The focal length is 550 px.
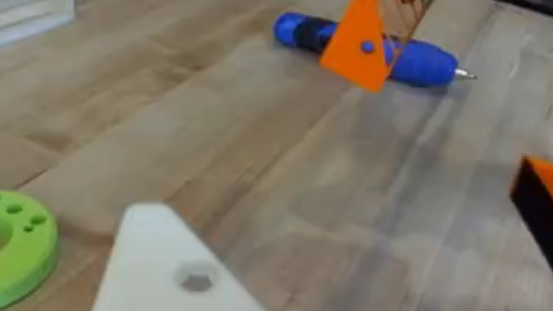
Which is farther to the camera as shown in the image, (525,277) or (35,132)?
(35,132)

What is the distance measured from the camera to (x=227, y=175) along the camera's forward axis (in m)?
0.441

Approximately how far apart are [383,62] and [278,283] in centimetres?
15.7

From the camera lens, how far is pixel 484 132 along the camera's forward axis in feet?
1.792

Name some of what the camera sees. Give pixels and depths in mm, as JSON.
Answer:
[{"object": "blue screwdriver", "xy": [421, 63], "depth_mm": 584}, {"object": "bare white holder", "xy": [178, 299], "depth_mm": 107}]

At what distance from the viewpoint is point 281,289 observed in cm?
35.7

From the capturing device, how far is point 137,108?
1.637 ft

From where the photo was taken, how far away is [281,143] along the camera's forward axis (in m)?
0.485

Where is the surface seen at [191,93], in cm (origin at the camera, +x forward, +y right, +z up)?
(53.2, -8.3, 6.0)

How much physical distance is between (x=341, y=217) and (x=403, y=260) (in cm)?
5.6

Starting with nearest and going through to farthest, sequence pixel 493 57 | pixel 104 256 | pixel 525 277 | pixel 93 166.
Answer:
pixel 104 256
pixel 525 277
pixel 93 166
pixel 493 57

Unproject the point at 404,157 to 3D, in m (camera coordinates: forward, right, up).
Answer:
(0.495, 0.116, -0.001)

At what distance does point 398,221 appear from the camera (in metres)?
0.424

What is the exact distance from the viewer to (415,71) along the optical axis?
588mm

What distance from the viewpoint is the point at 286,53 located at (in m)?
0.631

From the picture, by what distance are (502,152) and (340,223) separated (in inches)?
8.01

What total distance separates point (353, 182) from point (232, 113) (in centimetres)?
13.6

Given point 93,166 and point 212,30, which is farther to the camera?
point 212,30
